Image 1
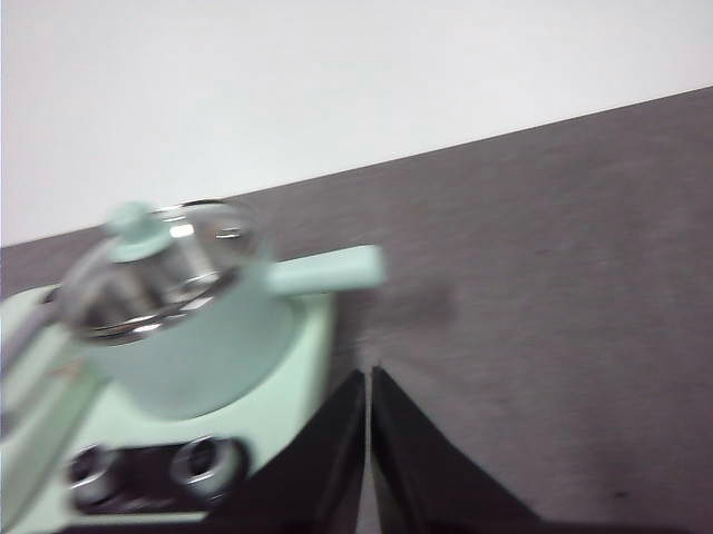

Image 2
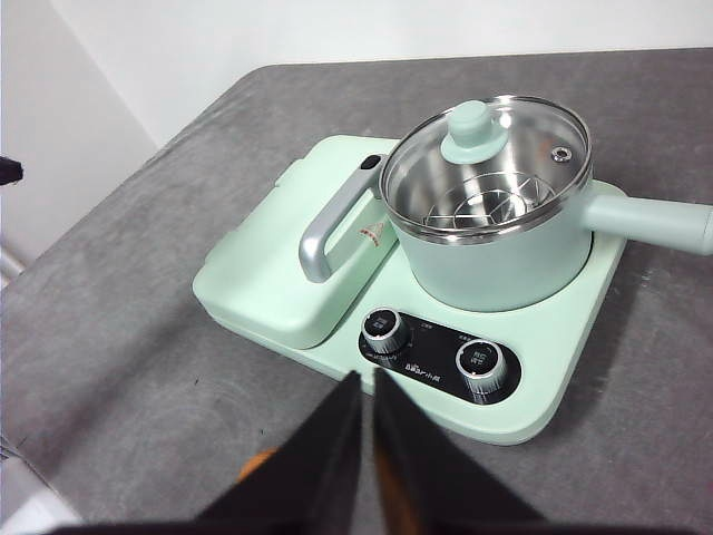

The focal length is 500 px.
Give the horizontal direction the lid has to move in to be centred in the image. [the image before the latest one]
Right

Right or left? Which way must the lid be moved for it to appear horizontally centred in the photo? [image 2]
Left

